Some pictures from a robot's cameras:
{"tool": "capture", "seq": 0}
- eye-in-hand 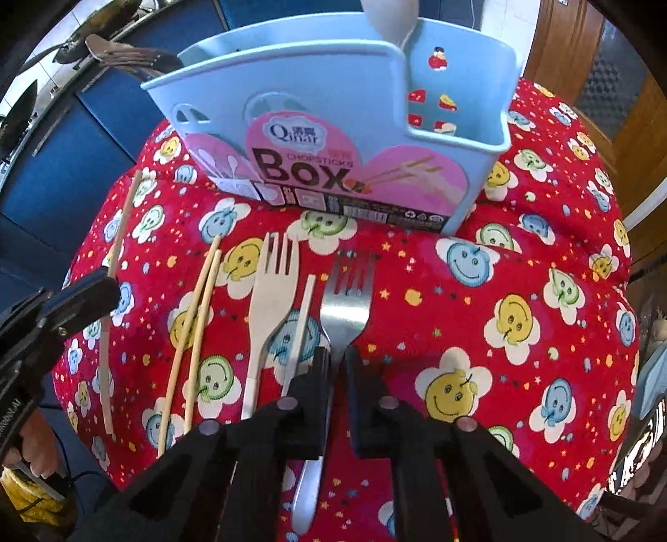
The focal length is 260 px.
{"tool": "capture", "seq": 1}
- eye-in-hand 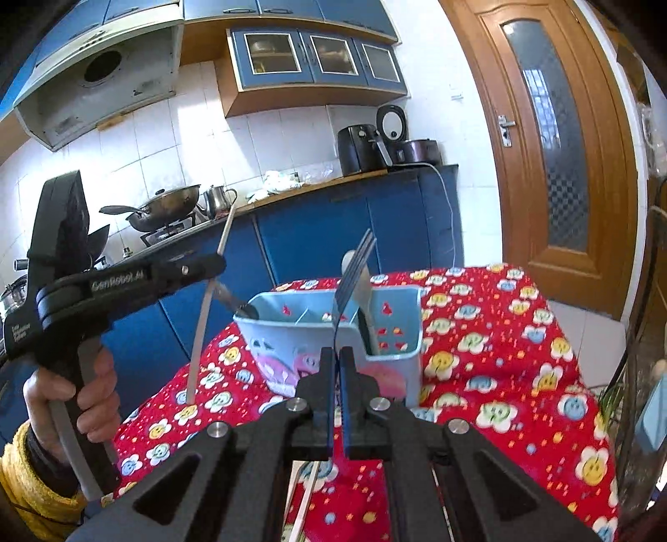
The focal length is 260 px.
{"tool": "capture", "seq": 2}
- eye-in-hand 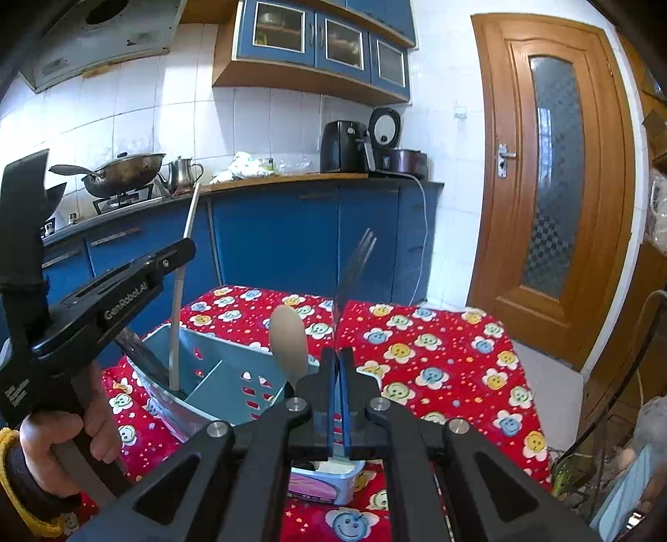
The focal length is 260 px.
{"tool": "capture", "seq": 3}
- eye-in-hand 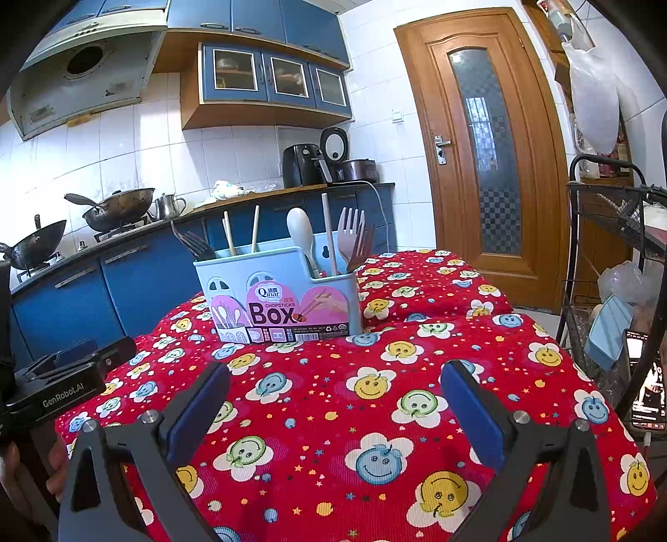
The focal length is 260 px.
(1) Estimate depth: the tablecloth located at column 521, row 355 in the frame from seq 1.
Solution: About 23.0 centimetres.
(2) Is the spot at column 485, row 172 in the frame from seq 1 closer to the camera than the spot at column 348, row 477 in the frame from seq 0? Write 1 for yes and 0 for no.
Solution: 0
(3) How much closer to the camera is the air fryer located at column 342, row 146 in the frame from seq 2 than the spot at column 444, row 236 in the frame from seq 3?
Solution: 39.8 centimetres.
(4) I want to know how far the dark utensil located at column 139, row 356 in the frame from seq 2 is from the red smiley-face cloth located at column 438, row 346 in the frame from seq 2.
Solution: About 34.7 centimetres.
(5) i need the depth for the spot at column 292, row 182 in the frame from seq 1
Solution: About 82.4 centimetres.
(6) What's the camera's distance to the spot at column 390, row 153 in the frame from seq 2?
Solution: About 122.6 centimetres.
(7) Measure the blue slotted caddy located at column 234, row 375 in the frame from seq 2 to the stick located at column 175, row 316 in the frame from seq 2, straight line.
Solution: About 6.8 centimetres.
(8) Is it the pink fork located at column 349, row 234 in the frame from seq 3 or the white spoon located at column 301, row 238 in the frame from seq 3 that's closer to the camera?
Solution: The pink fork.
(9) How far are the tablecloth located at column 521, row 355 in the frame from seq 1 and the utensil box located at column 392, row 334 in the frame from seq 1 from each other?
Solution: About 16.1 centimetres.
